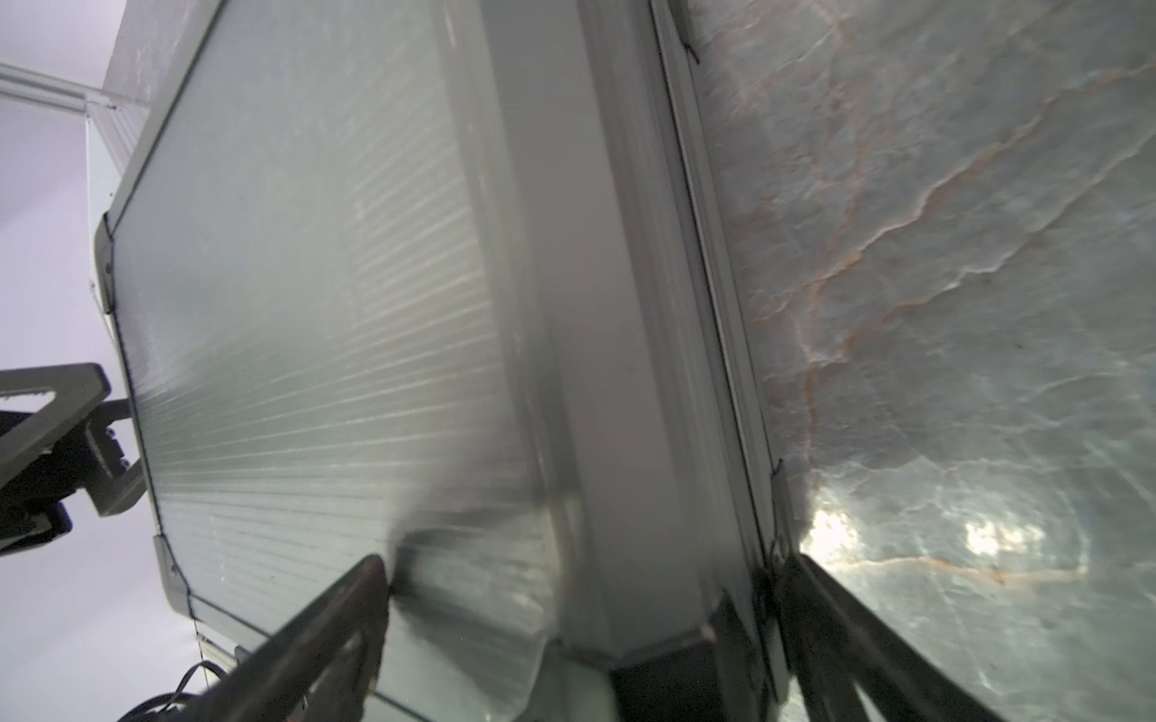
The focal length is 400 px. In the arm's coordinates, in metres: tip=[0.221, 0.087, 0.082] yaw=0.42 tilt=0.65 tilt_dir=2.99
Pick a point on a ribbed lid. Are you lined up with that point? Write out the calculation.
Ribbed lid: pixel (312, 311)
Going straight down, the gripper lands at: (583, 581)
Error right in the image ≈ -0.067 m
Error up in the image ≈ 0.057 m
Image right, in the arm's axes = (cos(yaw), sin(yaw)) = (cos(0.42), sin(0.42)) = (0.913, 0.408)
Image up, in the arm's axes = (-sin(yaw), cos(yaw)) = (-0.408, 0.913)
Move = error right * image right + error up * image up = -0.067 * (0.913, 0.408) + 0.057 * (-0.408, 0.913) = (-0.084, 0.025) m
New position = tip + move = (0.221, 0.087) + (-0.084, 0.025) = (0.137, 0.112) m
Length of the move = sqrt((-0.084)^2 + 0.025^2) = 0.088 m
Lined up (within 0.02 m)? 0.088 >= 0.02, so no
